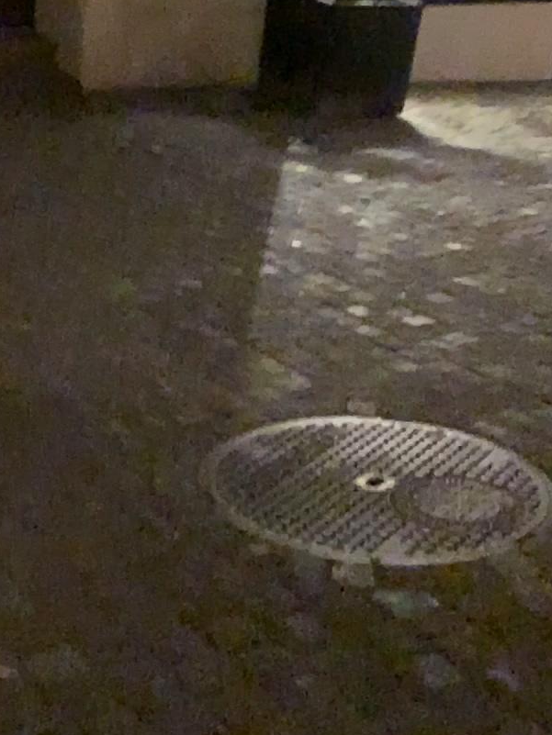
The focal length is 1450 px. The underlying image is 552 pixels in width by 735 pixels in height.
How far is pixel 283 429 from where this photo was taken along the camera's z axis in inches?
126

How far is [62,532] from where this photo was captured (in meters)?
2.67

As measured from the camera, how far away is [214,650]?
2328mm

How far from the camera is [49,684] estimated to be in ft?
7.21

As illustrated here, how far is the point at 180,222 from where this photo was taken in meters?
4.86

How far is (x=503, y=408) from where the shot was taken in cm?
337
